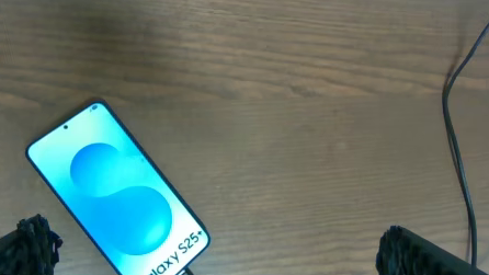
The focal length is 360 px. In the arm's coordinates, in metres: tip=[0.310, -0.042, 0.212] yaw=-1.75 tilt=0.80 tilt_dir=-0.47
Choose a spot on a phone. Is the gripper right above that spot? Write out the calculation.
Phone: pixel (139, 222)
Going straight down, the gripper lands at: (140, 235)
Error right in the picture ≈ -0.002 m
Error up in the picture ≈ 0.010 m
Picture right, in the arm's axes = (cos(yaw), sin(yaw)) = (cos(-1.75), sin(-1.75)) = (-0.178, -0.984)
Picture up, in the arm's axes = (-sin(yaw), cos(yaw)) = (0.984, -0.178)
Move = error right × picture right + error up × picture up = -0.002 × (-0.178, -0.984) + 0.010 × (0.984, -0.178) = (0.010, 0.000) m
New position = tip + move = (0.310, -0.042) + (0.010, 0.000) = (0.320, -0.042) m
Distance to move = √(0.010² + 0.000²) = 0.010 m
Lined up (within 0.02 m)? 0.010 < 0.02, so yes
